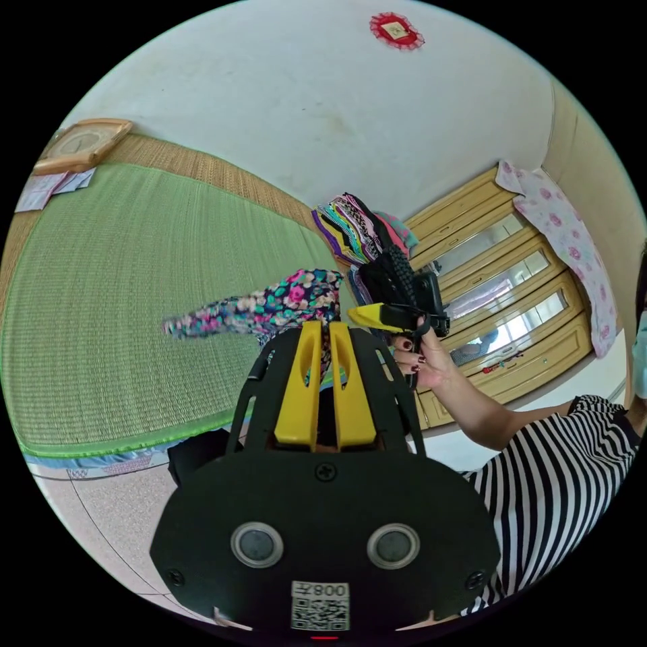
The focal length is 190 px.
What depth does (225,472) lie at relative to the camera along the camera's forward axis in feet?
0.14

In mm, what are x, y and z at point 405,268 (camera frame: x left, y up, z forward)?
(-372, 295, 831)

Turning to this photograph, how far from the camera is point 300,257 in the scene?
0.77 m

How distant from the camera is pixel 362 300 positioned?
1.00 m

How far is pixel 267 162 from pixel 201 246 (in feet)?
2.38

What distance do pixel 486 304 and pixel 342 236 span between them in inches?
51.51

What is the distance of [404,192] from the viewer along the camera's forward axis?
48.85 inches

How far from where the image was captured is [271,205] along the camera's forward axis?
77.3cm

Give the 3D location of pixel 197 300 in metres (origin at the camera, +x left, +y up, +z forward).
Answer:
(0.284, 0.067, 0.359)

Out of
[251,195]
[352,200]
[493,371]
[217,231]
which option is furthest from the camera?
[493,371]

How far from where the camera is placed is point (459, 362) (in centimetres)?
155.6

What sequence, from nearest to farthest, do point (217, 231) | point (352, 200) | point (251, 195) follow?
point (217, 231) < point (251, 195) < point (352, 200)

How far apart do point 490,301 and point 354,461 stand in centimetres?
181.6

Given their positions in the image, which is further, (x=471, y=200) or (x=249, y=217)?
(x=471, y=200)

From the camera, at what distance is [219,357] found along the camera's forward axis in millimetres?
348

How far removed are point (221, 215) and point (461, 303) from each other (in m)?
1.71

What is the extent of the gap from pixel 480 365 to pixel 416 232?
1378 millimetres

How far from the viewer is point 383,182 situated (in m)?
1.10

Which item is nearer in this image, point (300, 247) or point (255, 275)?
point (255, 275)

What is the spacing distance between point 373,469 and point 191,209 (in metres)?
0.70

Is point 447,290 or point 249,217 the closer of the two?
point 249,217

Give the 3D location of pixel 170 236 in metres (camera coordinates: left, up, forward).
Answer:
(0.391, 0.237, 0.347)

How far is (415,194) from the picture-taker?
1284mm
